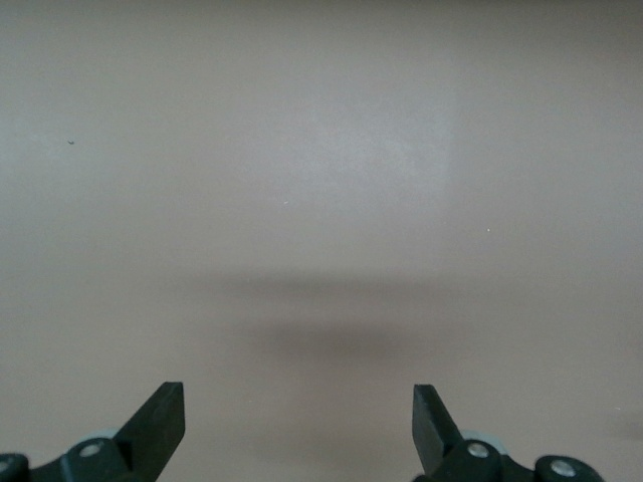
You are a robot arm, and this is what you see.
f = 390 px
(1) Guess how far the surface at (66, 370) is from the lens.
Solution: 0.556 m or so.
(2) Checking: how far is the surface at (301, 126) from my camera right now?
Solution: Roughly 0.506 m.
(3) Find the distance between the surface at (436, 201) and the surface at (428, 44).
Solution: Looks like 0.197 m.
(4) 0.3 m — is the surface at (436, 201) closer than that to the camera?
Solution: No.
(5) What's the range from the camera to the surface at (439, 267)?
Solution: Depth: 0.516 m.
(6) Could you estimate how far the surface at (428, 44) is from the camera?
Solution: I'd say 0.488 m.
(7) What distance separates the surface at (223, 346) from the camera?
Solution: Looks like 0.541 m.
